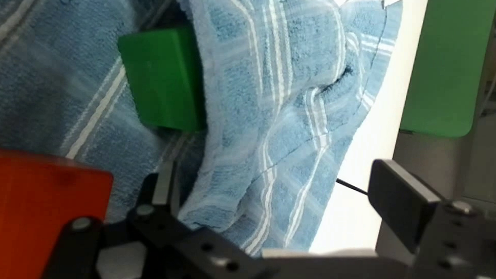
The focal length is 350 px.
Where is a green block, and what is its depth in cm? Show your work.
Position in the image: (160, 57)
Endpoints: (155, 30), (171, 127)
Size in the image = √((171 − 155)² + (127 − 30)²) = 98 px
True size ≈ 5.0 cm
Distance from the camera = focal length × true size / size in the image = 350 × 5.0 / 98 = 17.9 cm
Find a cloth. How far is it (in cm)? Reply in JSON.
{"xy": [3, 73], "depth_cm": 15.1}
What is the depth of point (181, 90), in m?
0.167
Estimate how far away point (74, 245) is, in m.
0.097
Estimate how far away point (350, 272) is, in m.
0.083
